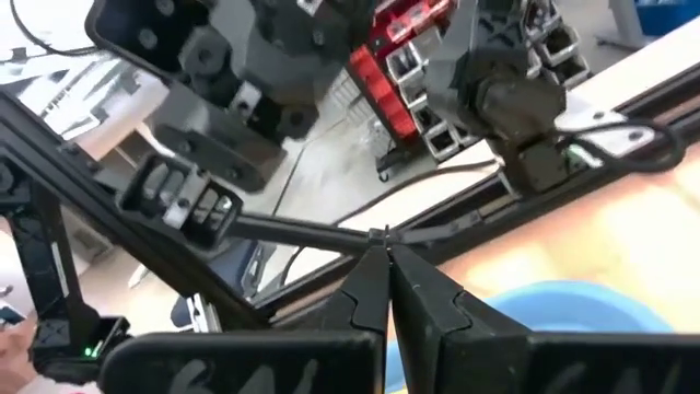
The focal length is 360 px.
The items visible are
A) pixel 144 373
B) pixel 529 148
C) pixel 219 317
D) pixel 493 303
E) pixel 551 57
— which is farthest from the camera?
pixel 551 57

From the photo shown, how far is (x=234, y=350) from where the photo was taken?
35mm

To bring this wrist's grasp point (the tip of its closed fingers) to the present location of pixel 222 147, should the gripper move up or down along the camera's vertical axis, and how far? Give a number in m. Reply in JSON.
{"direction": "up", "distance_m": 0.042}

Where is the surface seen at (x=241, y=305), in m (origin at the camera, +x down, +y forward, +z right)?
(0.123, 0.405, -0.127)

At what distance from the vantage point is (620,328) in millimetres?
202

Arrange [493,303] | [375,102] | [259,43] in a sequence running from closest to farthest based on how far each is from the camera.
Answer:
[259,43] < [493,303] < [375,102]

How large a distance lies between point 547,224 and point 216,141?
0.919ft

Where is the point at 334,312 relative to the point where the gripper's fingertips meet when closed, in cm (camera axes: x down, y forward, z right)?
(0.2, -4.5, -1.4)

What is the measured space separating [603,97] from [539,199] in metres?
0.173

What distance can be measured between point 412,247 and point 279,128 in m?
0.213

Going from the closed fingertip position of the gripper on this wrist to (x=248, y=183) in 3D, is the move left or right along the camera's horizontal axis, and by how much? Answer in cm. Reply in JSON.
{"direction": "left", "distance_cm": 6.2}

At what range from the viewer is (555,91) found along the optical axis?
0.262m

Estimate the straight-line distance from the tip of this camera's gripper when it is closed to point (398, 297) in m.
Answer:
0.023

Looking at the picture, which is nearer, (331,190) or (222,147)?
(222,147)

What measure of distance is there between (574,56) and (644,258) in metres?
1.883

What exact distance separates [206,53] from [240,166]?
0.180 ft

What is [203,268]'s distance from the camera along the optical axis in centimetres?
38.4

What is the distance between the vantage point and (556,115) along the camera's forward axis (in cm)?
26.9

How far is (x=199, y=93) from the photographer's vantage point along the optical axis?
168 mm

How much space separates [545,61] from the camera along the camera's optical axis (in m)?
1.731

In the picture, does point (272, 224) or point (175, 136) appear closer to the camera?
point (175, 136)

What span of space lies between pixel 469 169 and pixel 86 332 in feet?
1.858

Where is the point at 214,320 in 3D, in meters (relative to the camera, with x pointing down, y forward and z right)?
(0.132, 0.385, -0.150)

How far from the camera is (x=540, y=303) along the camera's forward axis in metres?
0.239

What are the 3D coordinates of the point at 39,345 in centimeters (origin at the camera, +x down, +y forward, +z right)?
(18.9, 45.4, -40.4)

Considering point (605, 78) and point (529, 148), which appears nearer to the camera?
point (529, 148)

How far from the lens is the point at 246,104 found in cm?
16.5
